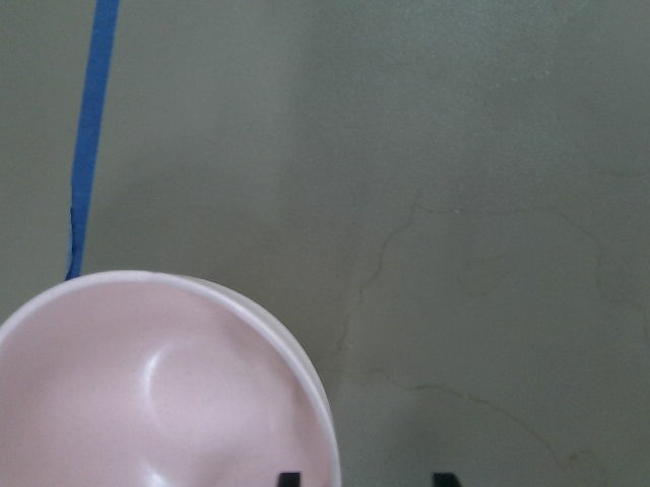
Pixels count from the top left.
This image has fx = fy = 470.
### What distance is the spot at (442,415) from the camera at?
(1) 20.8 inches (2) 7.5 inches (3) 12.5 inches
2

### Measure the straight-line distance from the spot at (395,159) to the spot at (91,341).
(1) 9.2 inches (2) 5.2 inches
2

### Between the spot at (61,430) and the spot at (124,205), what's closest to the camera?
(1) the spot at (124,205) (2) the spot at (61,430)
2

### Tell me the distance between the camera and the spot at (395,159).
(1) 19.2 inches (2) 11.9 inches (3) 7.4 inches
3

